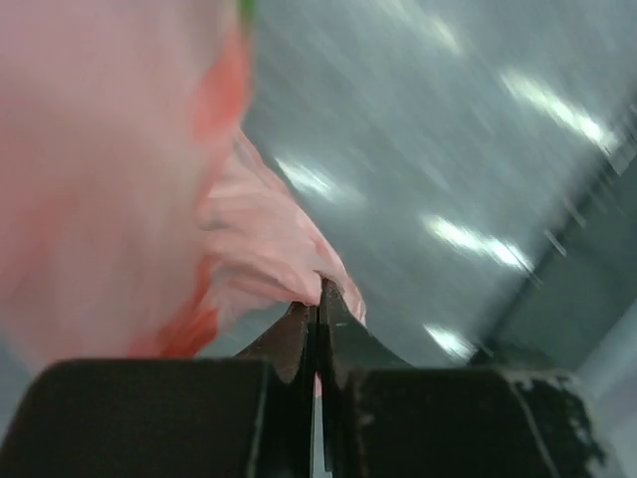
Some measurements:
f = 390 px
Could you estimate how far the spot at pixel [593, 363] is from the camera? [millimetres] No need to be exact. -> 287 millimetres
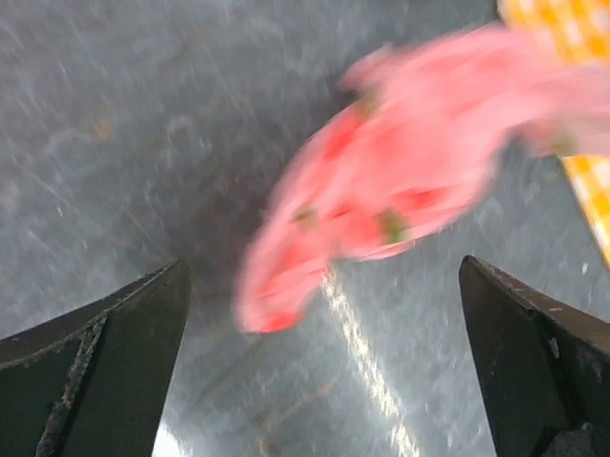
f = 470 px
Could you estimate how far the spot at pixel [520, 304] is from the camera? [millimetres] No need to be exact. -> 102 millimetres
